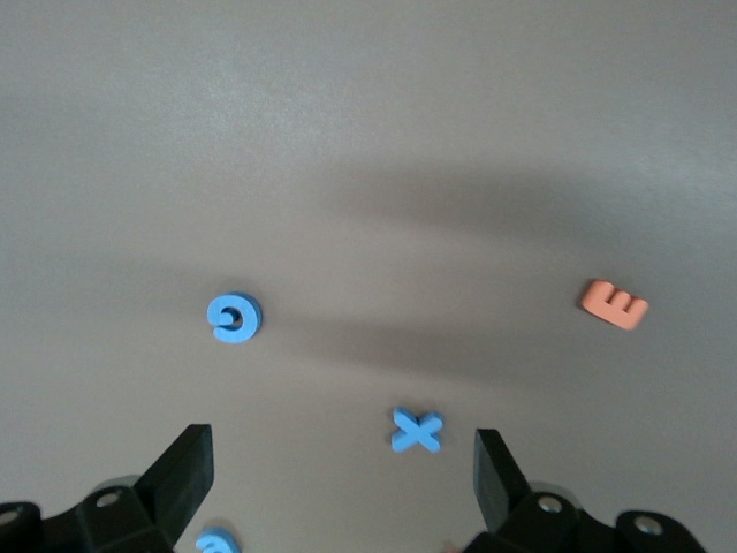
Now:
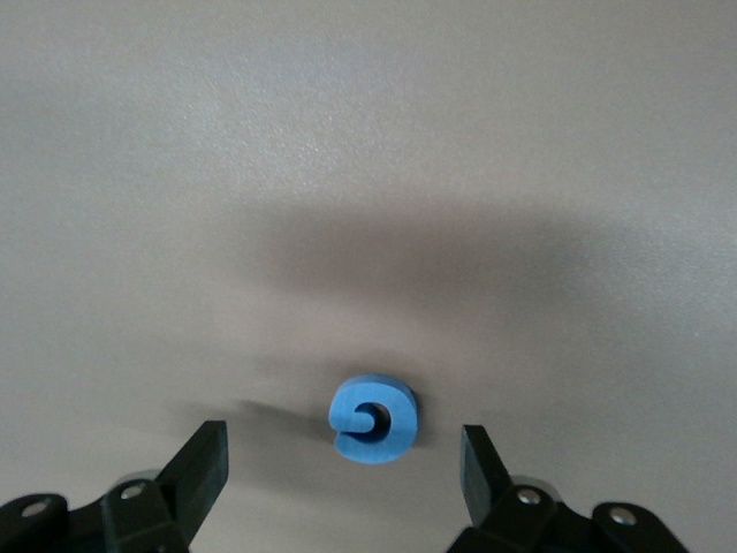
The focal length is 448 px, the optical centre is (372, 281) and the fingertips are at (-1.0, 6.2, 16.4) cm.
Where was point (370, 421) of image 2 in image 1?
[230, 319]
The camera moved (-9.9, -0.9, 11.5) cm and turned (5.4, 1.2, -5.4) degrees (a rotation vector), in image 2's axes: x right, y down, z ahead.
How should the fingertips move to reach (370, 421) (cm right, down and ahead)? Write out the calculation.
In image 1: (230, 319)
Lens distortion: small
Corrected for the turn = (230, 319) rotated by (-5.4, -1.2, 5.4) degrees = (213, 348)
Parallax in x = 213 - 370 = -157 px
Pixels from centre = 213 - 372 = -159 px
Depth = (focal length * move right - pixels from centre * move ahead) / parallax = (448 * (-9.9) - (-159) * 11.5) / (-157) = (-4435.2 - (-1828.5)) / (-157) = -2606.7 / (-157) = 16.6 cm
Right of the camera = (x - centre x) * depth / focal length = (370 - 372) * 16.6 / 448 = -0.1 cm
Down from the camera = (y - centre y) * depth / focal length = (421 - 281) * 16.6 / 448 = 5.2 cm
Offset = (right, down, depth) - fingertips = (-0.1, 5.2, 16.6) - (-1.0, 6.2, 16.4) = (0.9, -1.0, 0.2) cm
Between the fingers? yes
